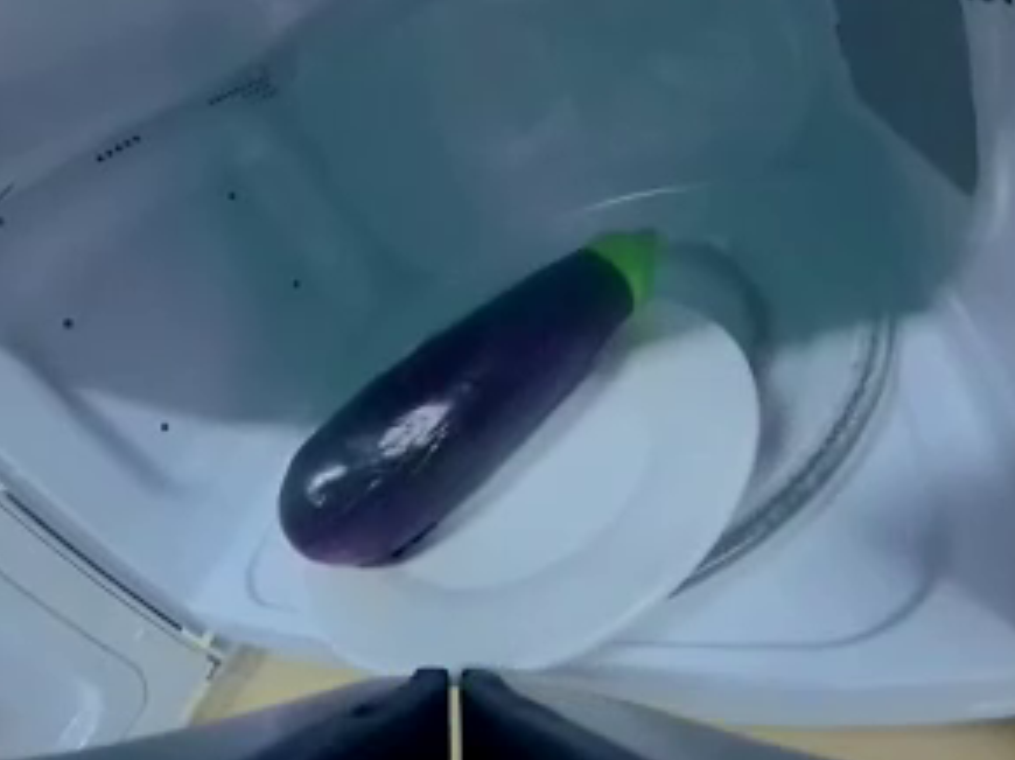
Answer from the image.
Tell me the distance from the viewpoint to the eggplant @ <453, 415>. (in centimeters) 15 centimeters, roughly.
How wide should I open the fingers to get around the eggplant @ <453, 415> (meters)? 0.04 meters, roughly.
